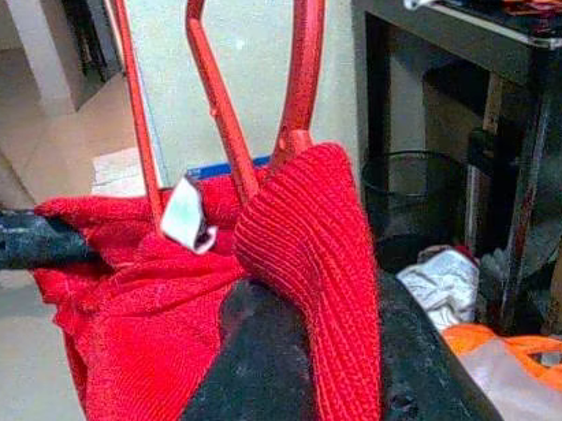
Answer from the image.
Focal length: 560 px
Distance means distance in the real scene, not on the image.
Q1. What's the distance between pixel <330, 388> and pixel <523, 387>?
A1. Approx. 79.3 cm

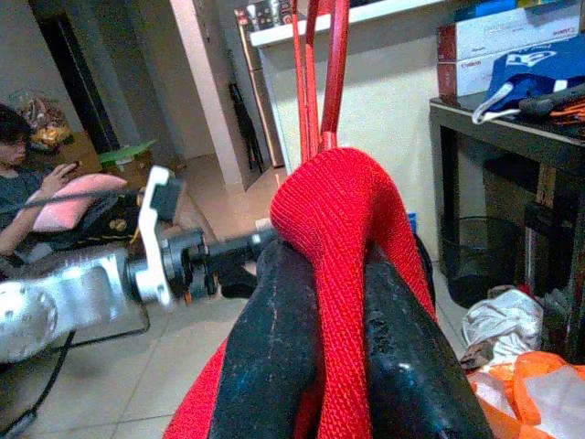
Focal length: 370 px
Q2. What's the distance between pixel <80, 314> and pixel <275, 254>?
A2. Approx. 28.8 cm

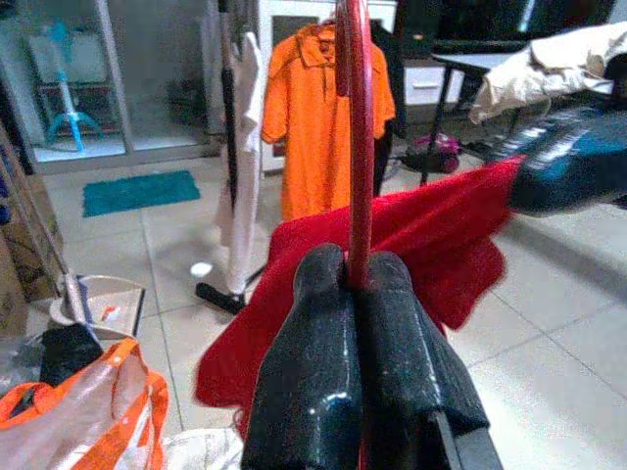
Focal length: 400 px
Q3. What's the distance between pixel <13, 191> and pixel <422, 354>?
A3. Approx. 116.4 cm

